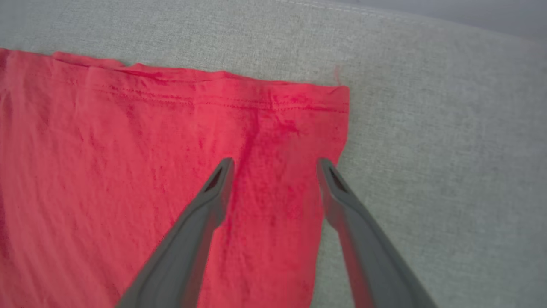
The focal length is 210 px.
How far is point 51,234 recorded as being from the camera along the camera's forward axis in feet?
0.578

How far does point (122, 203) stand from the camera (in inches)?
7.10

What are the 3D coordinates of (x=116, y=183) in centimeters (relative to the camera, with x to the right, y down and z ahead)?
(-14.1, 2.8, 18.4)

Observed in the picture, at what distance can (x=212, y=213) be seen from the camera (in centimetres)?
7.8

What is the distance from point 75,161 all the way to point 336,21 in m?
0.256

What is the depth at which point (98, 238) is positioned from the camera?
176mm

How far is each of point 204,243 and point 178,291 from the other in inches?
0.68

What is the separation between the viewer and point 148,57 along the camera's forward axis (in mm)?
167

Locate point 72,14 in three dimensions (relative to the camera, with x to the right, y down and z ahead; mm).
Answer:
(-191, -130, 185)

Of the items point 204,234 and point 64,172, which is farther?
point 64,172

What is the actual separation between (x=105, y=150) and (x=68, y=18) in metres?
0.130

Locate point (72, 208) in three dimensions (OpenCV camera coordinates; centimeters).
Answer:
(-18.1, 5.1, 18.0)

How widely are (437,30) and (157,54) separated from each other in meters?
0.220

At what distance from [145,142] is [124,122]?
0.028m

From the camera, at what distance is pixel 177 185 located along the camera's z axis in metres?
0.179

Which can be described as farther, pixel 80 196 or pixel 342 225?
pixel 80 196

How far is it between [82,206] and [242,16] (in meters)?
0.215

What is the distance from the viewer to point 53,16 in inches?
7.37

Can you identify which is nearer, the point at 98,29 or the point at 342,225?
the point at 342,225

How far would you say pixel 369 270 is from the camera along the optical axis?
60 mm

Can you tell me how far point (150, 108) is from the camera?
19.4 centimetres
